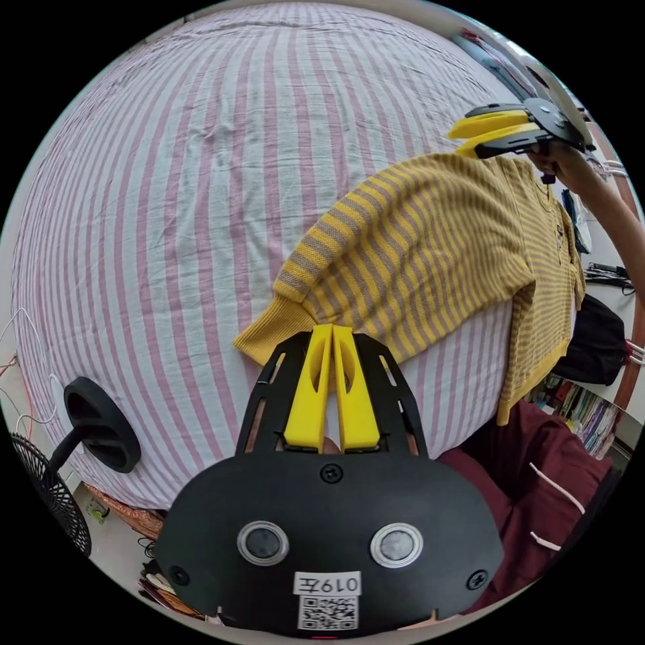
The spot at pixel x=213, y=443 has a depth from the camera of 5.4 inches.
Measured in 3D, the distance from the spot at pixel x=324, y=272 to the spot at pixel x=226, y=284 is 2.7 inches.
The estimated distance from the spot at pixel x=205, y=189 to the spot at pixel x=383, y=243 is 5.4 inches.
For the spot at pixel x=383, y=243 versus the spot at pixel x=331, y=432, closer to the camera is the spot at pixel x=383, y=243.
